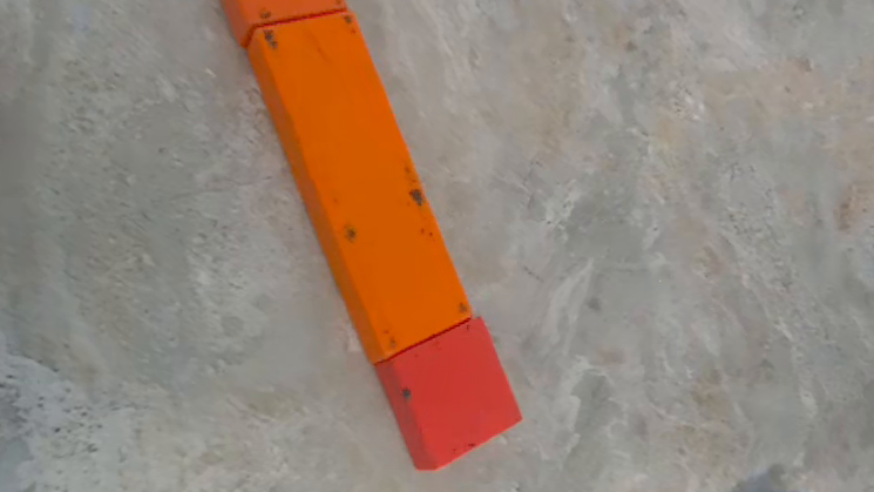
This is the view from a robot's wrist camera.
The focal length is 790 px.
Q1. How wide does the red slab @ (442,379) measure?
A1. Around 3.1 cm.

